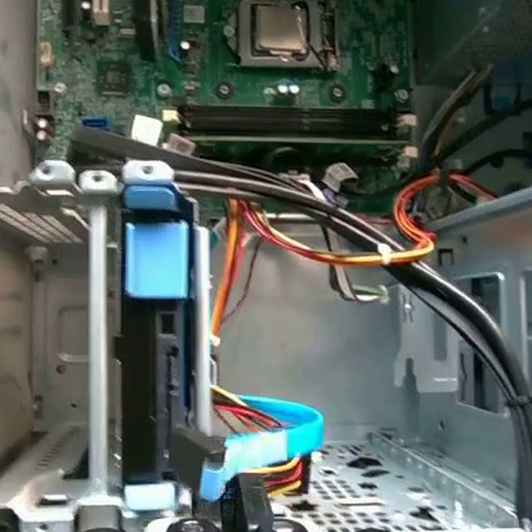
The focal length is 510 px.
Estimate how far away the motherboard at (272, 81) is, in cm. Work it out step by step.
Physical size ≈ 24.3 cm
Edges: (38, 81), (410, 81)
Size in pixels = 410 − 38 = 372 px
Depth = focal length × physical size / size in pixels = 510 × 24.3 / 372 = 33.3 cm
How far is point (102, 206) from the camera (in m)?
0.18
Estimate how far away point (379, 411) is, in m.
0.34
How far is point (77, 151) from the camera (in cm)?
27.6
